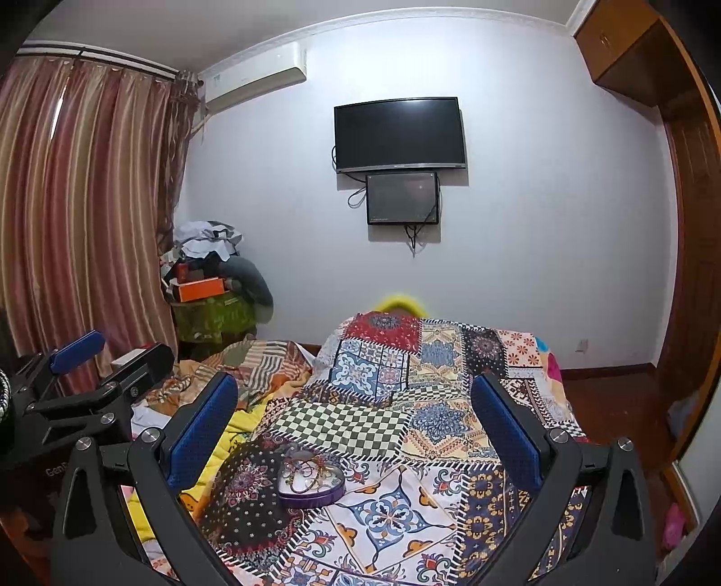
In camera coordinates, pixel [514, 132] has a depth of 1.18 meters.
In camera coordinates, pixel [538, 292] has a depth of 1.37 meters.
In camera coordinates, pixel [188, 340] has a depth of 1.60 meters.
In camera coordinates, pixel [404, 266] has a depth of 1.57 meters.
In camera coordinates, pixel [408, 467] has a depth of 0.36 meters.
In camera coordinates, pixel [395, 289] has a depth of 1.62 meters.
